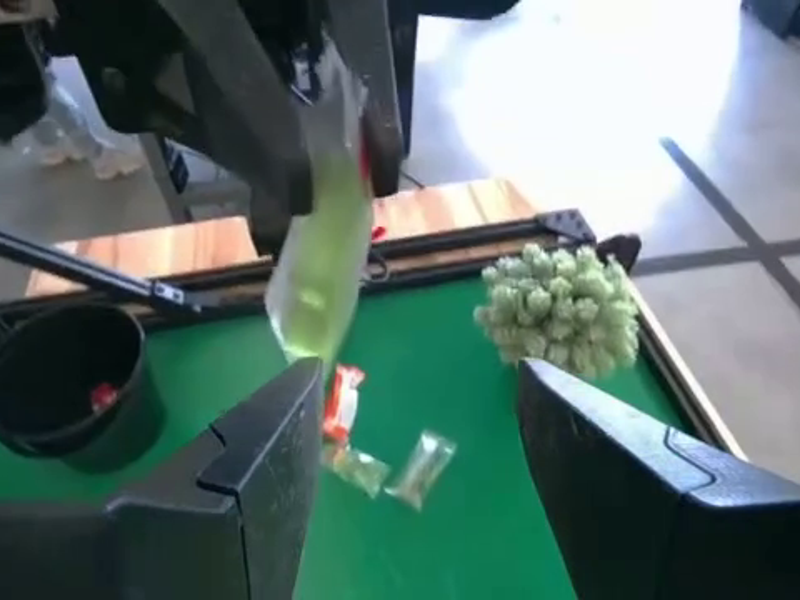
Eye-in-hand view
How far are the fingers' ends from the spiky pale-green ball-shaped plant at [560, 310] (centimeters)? Approx. 41.0 cm.
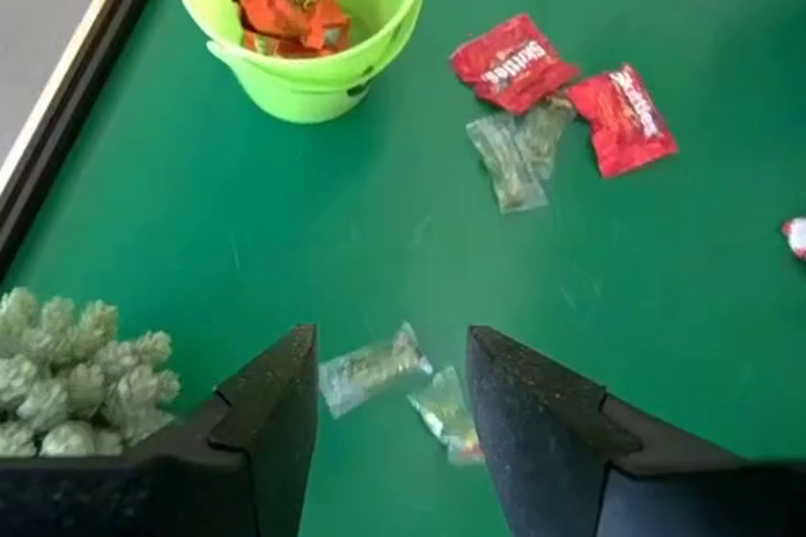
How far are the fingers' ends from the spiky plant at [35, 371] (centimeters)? Approx. 20.9 cm.
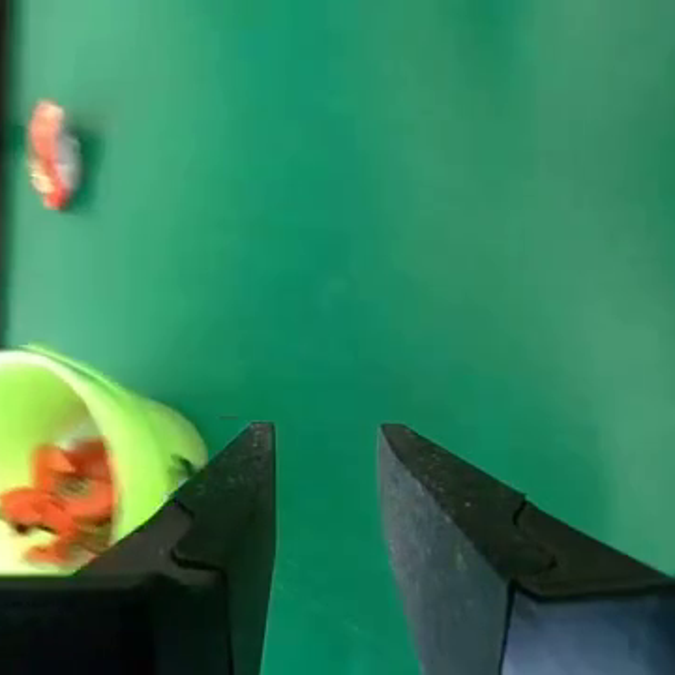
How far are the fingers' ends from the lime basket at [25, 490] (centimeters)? Approx. 29.9 cm.
